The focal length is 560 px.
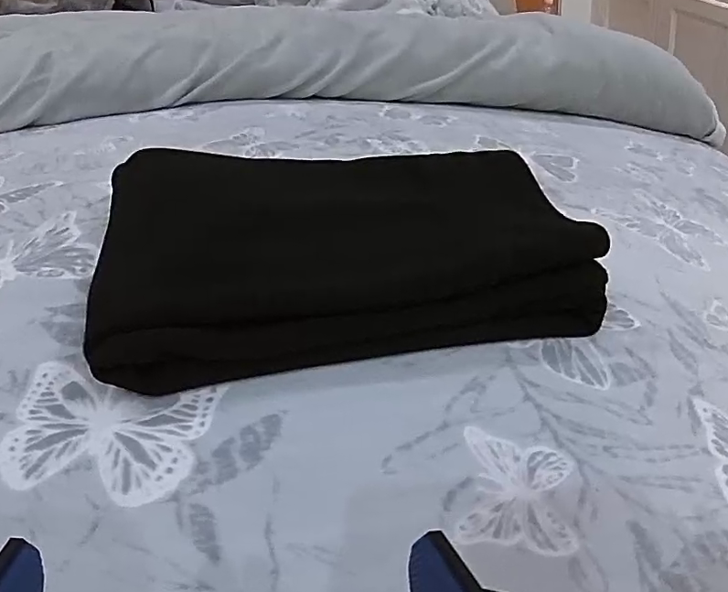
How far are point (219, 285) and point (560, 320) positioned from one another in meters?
0.20

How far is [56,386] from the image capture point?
0.26 meters

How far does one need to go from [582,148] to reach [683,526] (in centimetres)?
60.0

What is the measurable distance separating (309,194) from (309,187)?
10 millimetres

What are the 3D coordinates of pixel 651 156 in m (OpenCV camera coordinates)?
(0.442, -0.220, 0.757)

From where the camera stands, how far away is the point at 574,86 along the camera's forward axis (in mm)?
845

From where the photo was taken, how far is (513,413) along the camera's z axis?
0.885 feet

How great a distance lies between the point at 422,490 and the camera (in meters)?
0.23

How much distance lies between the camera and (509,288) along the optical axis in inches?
12.09

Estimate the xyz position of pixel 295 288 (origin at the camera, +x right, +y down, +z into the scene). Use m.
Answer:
(-0.033, -0.004, 0.275)

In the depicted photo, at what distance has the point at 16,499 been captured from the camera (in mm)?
196

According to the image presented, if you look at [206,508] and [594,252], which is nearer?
[206,508]

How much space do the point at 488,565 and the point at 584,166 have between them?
0.56 meters

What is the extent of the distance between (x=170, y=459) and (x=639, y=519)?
0.701 feet

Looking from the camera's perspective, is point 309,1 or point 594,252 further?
point 309,1

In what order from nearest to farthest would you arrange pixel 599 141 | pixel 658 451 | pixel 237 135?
pixel 658 451 → pixel 237 135 → pixel 599 141

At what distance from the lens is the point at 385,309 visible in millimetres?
289

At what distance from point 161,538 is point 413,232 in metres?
0.21

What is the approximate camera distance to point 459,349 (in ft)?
1.01

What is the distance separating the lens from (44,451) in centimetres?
22.1

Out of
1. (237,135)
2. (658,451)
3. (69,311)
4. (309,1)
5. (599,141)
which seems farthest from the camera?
(309,1)

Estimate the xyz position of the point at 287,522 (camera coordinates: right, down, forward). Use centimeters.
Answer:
(-2.8, 8.7, 20.5)
